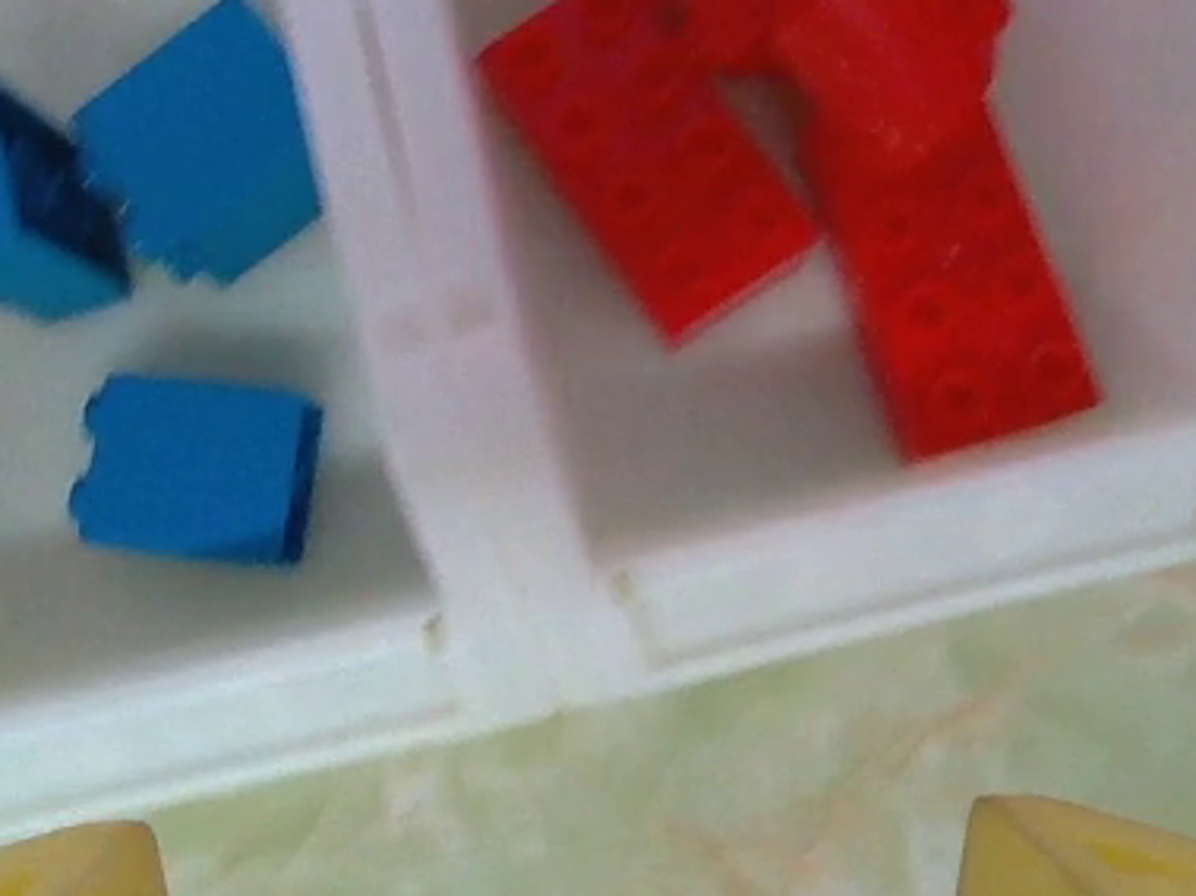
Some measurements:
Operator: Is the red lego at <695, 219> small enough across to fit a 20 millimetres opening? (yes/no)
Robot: no
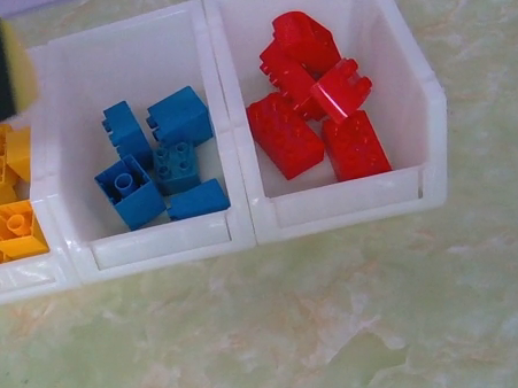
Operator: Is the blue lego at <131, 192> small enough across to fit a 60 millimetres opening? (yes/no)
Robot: yes
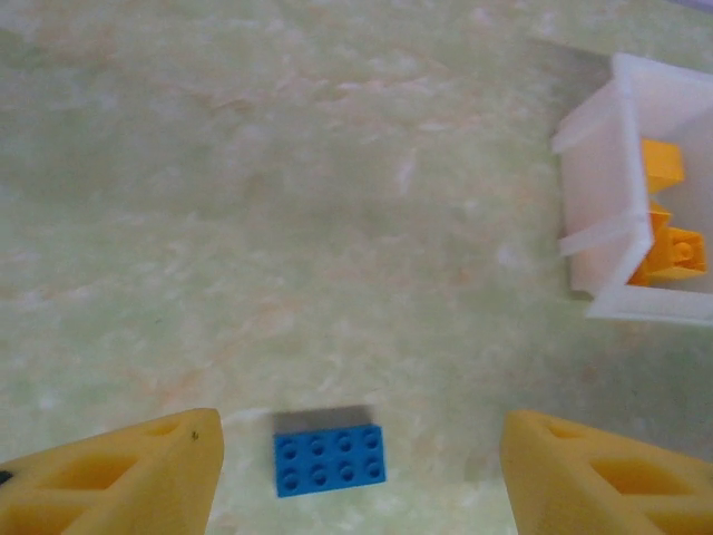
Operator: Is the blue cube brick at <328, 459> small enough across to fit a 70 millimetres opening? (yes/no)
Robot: yes
